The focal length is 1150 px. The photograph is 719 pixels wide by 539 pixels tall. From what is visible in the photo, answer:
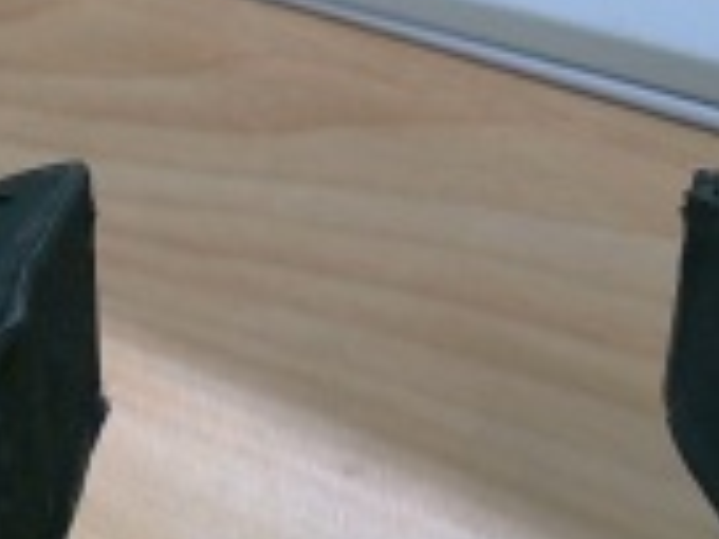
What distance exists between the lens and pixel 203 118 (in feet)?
0.746

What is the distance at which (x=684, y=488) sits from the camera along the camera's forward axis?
0.543 feet

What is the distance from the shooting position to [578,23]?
0.208 metres

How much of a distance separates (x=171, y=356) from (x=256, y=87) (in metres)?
0.067

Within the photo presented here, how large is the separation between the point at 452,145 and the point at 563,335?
0.048 m

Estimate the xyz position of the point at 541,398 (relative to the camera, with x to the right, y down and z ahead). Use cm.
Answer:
(2.7, 1.9, 17.7)

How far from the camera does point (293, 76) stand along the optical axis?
233 millimetres

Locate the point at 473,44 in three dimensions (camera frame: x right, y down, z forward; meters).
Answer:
(0.022, -0.044, 0.226)

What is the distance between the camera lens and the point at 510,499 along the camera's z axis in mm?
167

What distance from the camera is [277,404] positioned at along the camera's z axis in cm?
18.1

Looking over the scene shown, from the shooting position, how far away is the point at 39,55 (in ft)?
0.810

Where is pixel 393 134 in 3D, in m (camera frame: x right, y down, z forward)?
(0.006, -0.026, 0.218)

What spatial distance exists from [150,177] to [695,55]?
0.101m

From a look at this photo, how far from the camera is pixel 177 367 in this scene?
0.616ft

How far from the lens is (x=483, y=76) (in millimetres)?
226

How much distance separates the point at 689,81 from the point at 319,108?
2.72 inches
